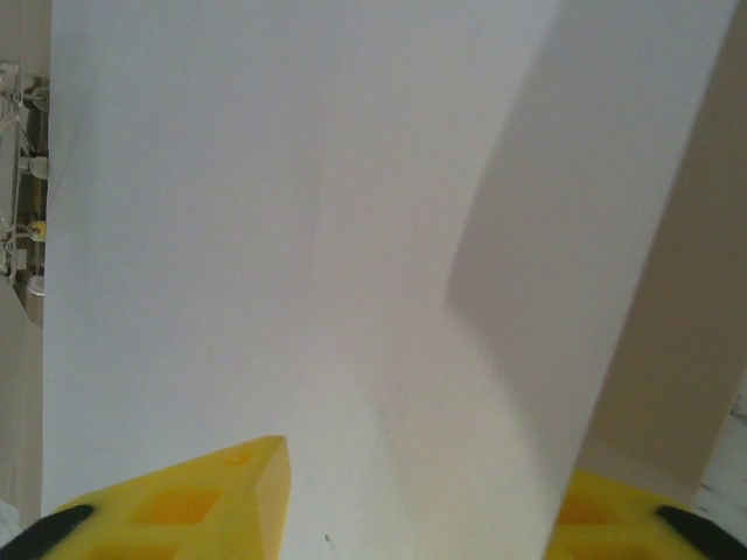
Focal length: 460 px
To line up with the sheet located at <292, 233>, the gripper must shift left.
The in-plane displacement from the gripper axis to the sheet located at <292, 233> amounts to 0.024 m to the left and 0.030 m up.
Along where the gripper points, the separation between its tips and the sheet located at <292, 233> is 0.055 m.
